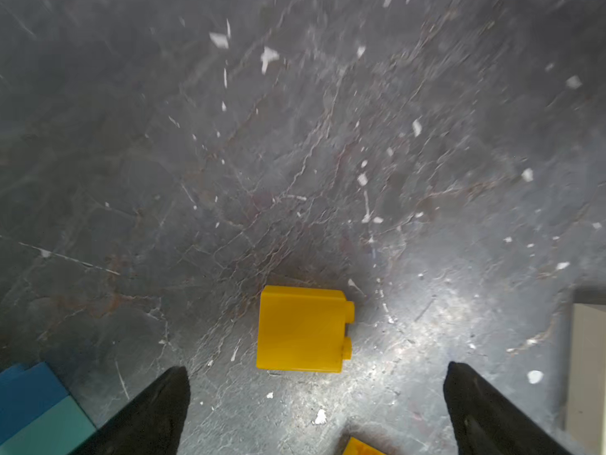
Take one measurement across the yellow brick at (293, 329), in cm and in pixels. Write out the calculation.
Actual size ~ 3.8 cm
Edge pixels: (258, 327), (346, 333)
Size in the image = sqrt((346 - 258)**2 + (333 - 327)**2) = 88 px
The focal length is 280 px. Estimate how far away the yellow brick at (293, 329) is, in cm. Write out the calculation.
Distance from the camera = focal length * actual size / size in the image = 280 * 3.8 / 88 = 12.1 cm
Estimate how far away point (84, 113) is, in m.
0.133
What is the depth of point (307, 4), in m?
0.136
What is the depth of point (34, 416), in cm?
11.8
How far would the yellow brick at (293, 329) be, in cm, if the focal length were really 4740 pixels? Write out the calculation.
Distance from the camera = focal length * actual size / size in the image = 4740 * 3.8 / 88 = 204.7 cm
